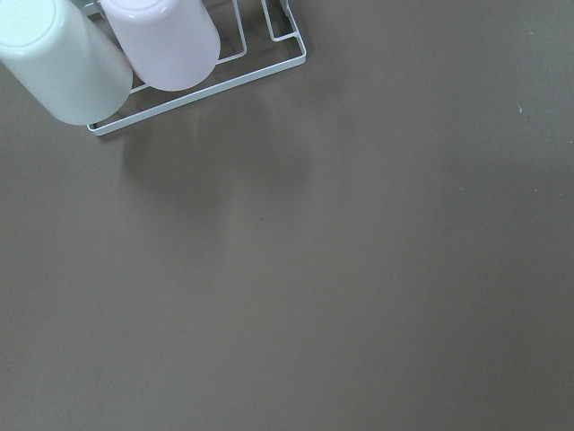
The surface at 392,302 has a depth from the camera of 40.0 centimetres.
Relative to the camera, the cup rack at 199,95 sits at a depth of 42.3 centimetres.
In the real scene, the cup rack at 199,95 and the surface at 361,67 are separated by 17.0 centimetres, point to point.
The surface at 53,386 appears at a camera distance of 38.8 centimetres.
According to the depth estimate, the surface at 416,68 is 43.3 centimetres from the camera.
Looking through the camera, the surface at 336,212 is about 41.2 centimetres away.
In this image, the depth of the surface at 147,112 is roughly 41.7 centimetres.
